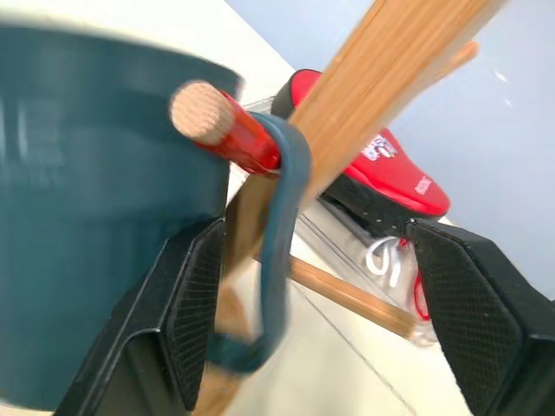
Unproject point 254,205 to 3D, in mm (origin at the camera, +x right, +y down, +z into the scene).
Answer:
(-7, -1, 134)

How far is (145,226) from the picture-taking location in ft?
0.278

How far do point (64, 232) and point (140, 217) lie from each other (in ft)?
0.056

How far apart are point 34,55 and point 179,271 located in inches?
2.06

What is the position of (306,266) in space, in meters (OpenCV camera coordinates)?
(0.014, 0.025, 0.148)

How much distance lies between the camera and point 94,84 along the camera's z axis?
72 millimetres

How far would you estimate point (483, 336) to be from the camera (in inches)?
2.60

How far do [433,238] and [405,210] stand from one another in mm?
262

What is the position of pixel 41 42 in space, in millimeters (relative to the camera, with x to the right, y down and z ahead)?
(-47, -33, 68)

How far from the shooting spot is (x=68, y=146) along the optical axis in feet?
0.242

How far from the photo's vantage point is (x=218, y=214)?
10.2 cm

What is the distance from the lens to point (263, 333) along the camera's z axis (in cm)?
10.6

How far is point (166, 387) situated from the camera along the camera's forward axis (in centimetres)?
6.4

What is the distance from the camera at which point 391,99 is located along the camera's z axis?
0.111 m

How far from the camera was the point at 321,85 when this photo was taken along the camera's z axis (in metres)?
0.116

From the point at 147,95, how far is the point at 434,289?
8.3 centimetres

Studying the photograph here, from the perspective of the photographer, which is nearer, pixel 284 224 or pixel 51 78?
pixel 51 78

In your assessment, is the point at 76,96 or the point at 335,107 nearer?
the point at 76,96

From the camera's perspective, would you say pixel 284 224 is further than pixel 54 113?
Yes
